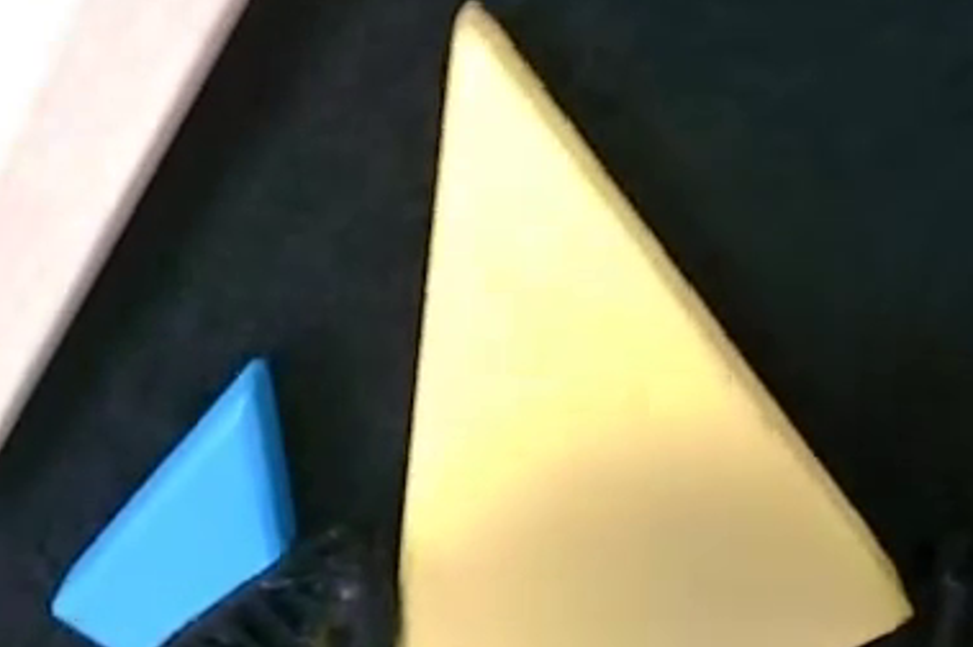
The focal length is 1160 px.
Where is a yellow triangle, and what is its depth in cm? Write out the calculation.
Pixel: (589, 545)
Endpoints: (411, 439), (833, 480)
Apparent size = √((833 − 411)² + (480 − 439)²) = 424 px
Real size ≈ 4.0 cm
Depth = focal length × real size ÷ apparent size = 1160 × 4.0 ÷ 424 = 10.9 cm
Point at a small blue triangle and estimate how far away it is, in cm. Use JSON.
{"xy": [188, 519], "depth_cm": 12.0}
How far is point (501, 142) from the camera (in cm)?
9.9
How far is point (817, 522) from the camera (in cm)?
11.0
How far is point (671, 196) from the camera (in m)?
0.103
